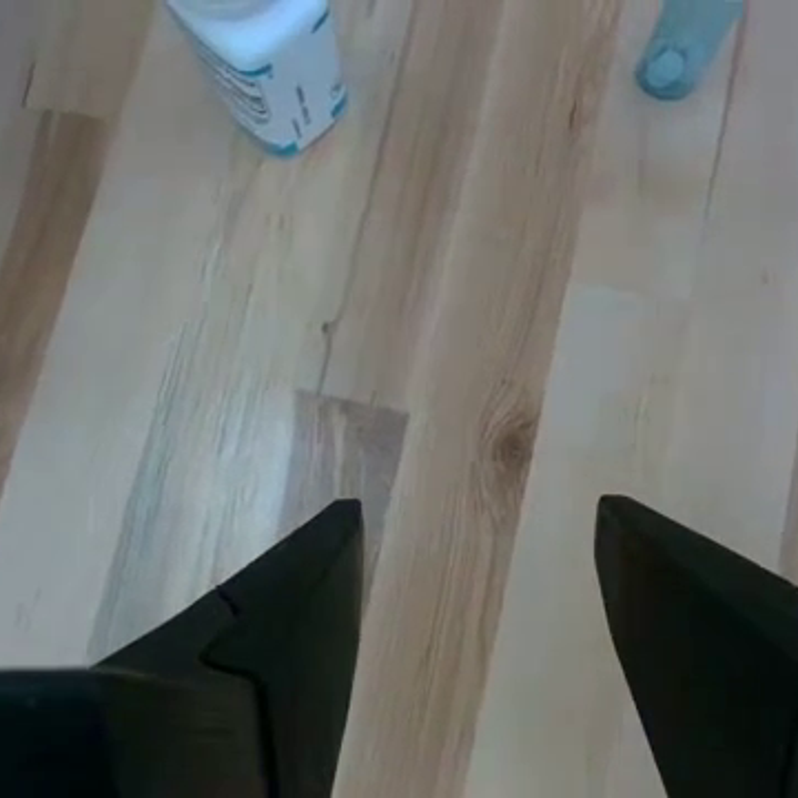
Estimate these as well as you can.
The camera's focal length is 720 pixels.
In the camera's view, which way would the white bottle at <264, 41> need to slide to line up with the small bottle at <688, 34>: left or right?
right
Which sits closer to the frame's left border: the small bottle at <688, 34> or the white bottle at <264, 41>?
the white bottle
